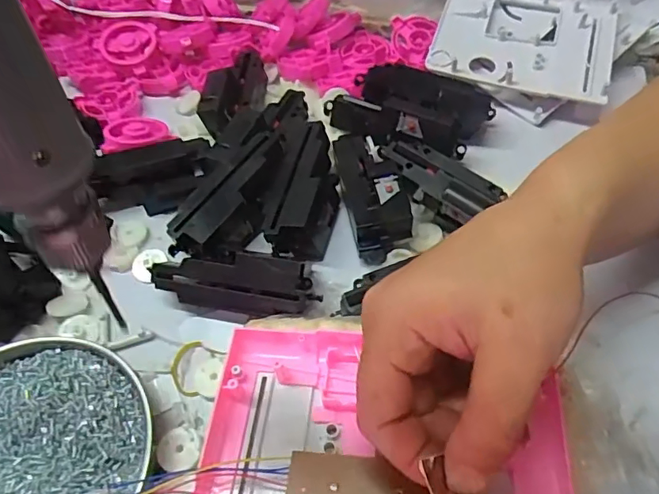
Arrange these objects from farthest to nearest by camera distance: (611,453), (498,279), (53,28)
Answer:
1. (53,28)
2. (611,453)
3. (498,279)

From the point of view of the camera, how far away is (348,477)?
0.24m

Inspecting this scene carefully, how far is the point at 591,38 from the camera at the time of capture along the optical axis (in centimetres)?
43.8

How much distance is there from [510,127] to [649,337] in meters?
0.19

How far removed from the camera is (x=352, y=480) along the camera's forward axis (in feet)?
0.79

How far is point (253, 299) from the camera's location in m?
0.32

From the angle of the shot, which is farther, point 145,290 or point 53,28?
point 53,28

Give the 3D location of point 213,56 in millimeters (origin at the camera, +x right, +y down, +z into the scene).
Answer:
(-102, -168, 483)

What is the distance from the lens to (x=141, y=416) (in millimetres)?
292

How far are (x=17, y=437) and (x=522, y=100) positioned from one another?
1.352ft

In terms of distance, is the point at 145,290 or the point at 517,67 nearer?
the point at 145,290

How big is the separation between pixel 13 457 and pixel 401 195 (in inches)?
10.25

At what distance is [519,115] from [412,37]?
0.12 m

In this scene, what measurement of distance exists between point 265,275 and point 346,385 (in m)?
0.08

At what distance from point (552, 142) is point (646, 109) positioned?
0.478 ft

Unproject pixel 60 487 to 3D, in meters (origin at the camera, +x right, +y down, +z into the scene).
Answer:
(-0.135, 0.121, 0.278)

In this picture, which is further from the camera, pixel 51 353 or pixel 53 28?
pixel 53 28

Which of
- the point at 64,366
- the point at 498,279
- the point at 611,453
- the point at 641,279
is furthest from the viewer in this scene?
the point at 641,279

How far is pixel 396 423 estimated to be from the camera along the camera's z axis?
0.20 meters

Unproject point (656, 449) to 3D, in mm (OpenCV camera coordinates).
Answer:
(168, 104, 277)

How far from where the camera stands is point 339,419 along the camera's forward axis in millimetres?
268

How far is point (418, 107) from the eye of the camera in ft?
1.26

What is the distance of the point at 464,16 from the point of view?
46.8 cm
